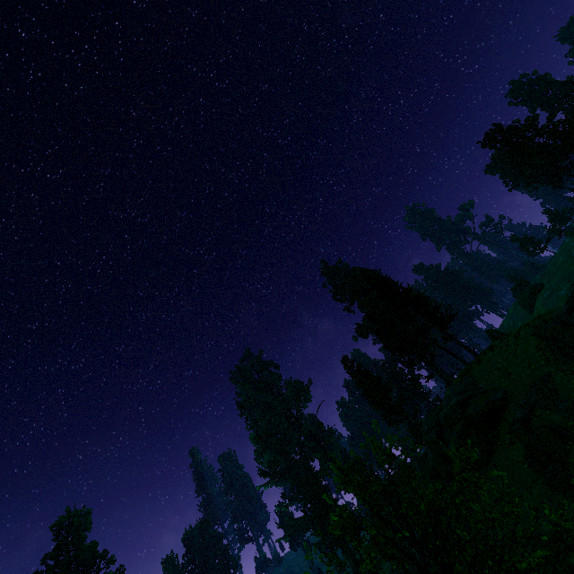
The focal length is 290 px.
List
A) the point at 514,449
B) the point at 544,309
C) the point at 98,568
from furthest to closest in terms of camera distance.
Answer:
the point at 98,568 > the point at 544,309 > the point at 514,449

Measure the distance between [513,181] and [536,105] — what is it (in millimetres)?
21283

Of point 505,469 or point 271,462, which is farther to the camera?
point 271,462

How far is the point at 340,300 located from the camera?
6419 cm

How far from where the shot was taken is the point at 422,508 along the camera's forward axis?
880 cm

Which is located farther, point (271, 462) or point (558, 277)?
point (271, 462)

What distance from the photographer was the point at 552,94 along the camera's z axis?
69.0 m

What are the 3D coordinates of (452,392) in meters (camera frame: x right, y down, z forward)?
(15.12, 9.63, 26.22)

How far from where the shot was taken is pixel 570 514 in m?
15.2

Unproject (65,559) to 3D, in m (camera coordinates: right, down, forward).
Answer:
(-50.42, 61.83, 65.19)

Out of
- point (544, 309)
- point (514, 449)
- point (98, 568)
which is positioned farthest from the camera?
point (98, 568)

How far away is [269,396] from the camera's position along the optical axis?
252ft

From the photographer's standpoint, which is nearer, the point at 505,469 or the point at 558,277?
the point at 505,469

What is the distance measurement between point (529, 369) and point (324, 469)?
217 feet

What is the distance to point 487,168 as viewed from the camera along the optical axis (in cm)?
7344

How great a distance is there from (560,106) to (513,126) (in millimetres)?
45468

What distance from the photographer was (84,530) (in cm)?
7062

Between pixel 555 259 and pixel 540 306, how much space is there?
16.9m

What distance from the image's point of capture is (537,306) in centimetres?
5681

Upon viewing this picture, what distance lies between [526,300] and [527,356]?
52199 millimetres

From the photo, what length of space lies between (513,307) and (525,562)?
81360 mm

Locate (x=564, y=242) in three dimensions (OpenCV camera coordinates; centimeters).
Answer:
(6238, -998, 6450)

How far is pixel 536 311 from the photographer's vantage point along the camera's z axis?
188 ft
